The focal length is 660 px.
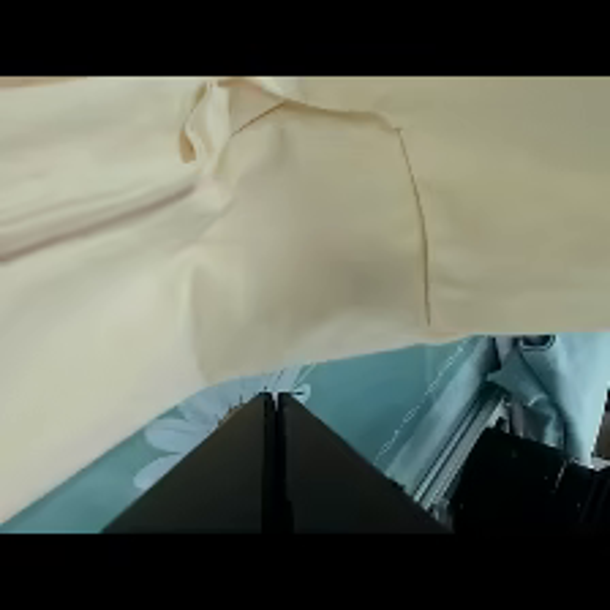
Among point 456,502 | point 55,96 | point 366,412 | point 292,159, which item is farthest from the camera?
point 456,502

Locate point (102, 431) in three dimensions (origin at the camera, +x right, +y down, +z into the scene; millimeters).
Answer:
(-66, 42, 238)

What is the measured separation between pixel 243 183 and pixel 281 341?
8.1 cm

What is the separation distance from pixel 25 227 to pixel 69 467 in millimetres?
85

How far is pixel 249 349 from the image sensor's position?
0.30 meters

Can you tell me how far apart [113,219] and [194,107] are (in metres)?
0.06

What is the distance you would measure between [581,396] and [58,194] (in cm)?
51.8

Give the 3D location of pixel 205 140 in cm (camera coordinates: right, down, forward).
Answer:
(-3.0, -6.8, 25.4)

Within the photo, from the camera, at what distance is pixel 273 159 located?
287mm

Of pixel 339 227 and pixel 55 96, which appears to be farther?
pixel 339 227

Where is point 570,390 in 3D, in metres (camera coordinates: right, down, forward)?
(0.248, 0.066, 0.567)

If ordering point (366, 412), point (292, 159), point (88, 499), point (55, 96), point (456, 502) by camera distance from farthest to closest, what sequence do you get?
point (456, 502), point (366, 412), point (292, 159), point (88, 499), point (55, 96)

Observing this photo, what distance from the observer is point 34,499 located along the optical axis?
220 millimetres

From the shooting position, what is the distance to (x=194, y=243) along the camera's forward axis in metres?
0.26

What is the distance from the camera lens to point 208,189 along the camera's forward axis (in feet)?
0.85

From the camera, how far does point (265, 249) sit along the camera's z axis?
29.3 cm

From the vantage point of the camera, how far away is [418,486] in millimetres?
494

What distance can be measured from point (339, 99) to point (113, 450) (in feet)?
0.64

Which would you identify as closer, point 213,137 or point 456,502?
point 213,137

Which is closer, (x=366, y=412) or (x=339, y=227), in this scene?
(x=339, y=227)

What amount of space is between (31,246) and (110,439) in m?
0.08

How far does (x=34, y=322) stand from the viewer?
0.21m

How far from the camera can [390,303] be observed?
1.299ft
